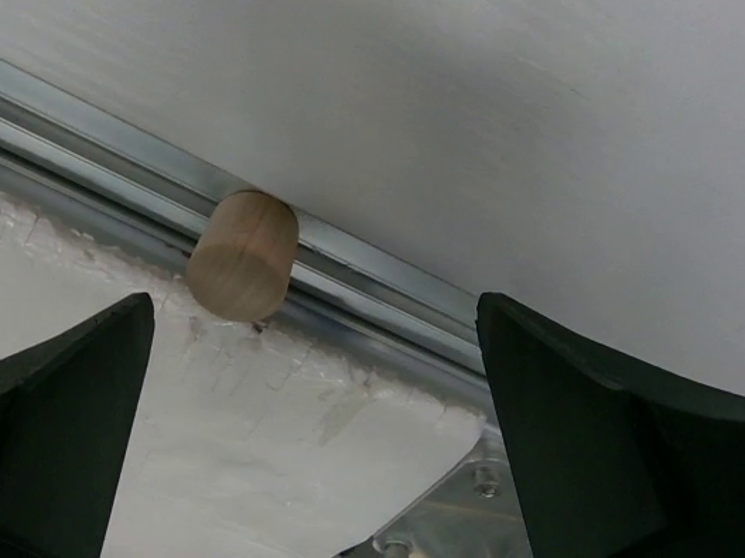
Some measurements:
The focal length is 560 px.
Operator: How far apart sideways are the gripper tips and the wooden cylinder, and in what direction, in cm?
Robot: Left: 2.0cm.
